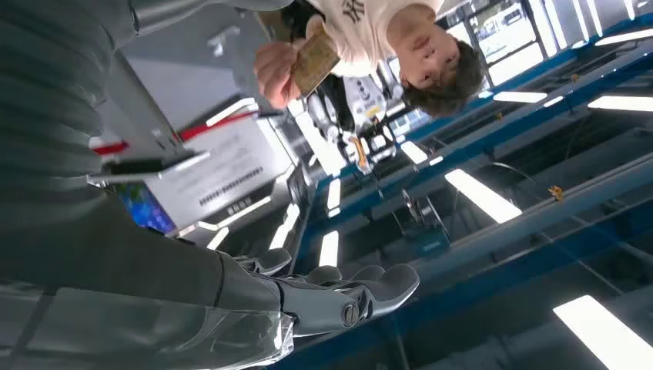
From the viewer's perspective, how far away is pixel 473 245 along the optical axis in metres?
2.503

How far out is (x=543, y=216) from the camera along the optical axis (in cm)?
230.8
